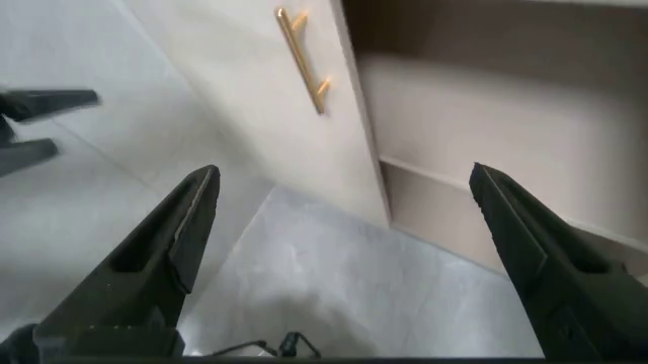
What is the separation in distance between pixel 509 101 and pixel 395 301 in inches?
20.57

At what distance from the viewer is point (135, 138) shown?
67.2 cm

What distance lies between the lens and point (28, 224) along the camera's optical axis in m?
0.575

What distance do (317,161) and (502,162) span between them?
1.165 ft

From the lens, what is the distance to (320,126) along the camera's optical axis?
573 millimetres

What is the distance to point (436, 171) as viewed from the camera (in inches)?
21.36

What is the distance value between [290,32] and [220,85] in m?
0.321

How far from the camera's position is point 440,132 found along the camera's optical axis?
0.567 metres

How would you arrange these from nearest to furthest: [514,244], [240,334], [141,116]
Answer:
[514,244]
[141,116]
[240,334]

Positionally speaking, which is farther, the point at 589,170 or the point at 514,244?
the point at 589,170

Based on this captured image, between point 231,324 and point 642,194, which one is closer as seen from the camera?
point 642,194

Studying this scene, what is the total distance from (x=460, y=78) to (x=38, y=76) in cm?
69.4

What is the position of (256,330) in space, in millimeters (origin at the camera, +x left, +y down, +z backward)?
(181, 411, -903)

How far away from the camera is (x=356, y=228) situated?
36.07 inches

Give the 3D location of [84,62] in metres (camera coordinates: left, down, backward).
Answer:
(0.406, -0.204, -0.557)

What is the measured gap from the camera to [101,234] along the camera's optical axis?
2.232 feet

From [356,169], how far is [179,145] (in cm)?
41.7

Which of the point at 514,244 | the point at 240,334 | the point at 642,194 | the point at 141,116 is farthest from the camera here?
the point at 240,334

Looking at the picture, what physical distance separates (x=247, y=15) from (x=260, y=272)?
0.728 metres

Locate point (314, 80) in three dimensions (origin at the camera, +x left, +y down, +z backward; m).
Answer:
(0.011, -0.140, -0.455)

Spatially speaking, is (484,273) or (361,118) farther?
(484,273)

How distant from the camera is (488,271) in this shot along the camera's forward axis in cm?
77.9

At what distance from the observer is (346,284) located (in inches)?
33.99
